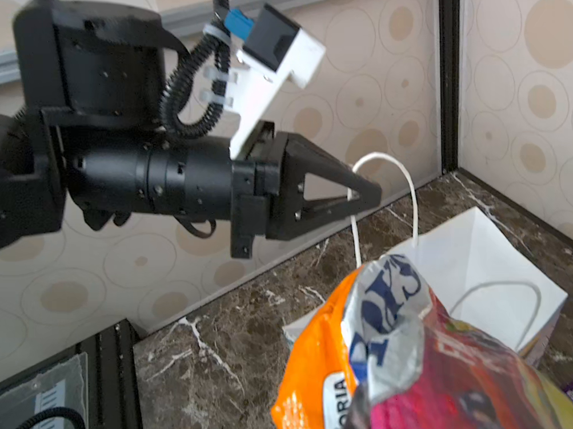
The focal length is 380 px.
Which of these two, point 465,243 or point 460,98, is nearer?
point 465,243

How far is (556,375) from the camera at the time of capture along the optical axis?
1.524 ft

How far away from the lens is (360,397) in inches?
3.17

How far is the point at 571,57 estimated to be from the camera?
19.42 inches

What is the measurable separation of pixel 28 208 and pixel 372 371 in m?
0.240

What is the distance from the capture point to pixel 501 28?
593 millimetres

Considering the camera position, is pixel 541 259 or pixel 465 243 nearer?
pixel 465 243

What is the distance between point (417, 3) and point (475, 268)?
53.2cm

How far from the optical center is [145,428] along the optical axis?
0.613 meters

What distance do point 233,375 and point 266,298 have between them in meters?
0.133

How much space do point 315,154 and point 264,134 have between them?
53mm

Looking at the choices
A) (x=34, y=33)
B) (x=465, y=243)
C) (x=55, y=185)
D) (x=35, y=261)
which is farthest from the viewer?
(x=35, y=261)

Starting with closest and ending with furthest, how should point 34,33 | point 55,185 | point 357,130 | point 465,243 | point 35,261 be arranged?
point 34,33, point 55,185, point 465,243, point 35,261, point 357,130

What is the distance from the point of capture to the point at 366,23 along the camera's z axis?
652 mm

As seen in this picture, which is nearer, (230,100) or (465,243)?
(230,100)

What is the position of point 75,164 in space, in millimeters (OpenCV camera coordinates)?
(-125, -31, 276)

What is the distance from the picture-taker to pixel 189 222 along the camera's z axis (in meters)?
0.307

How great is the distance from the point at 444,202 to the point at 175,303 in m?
0.557

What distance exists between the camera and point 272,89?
0.823 feet

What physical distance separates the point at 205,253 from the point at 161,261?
0.230 feet

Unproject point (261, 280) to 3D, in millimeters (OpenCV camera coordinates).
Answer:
(-35, 112, 751)

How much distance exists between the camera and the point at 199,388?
631 millimetres

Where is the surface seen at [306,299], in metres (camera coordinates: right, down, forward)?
(0.042, 0.137, 0.687)
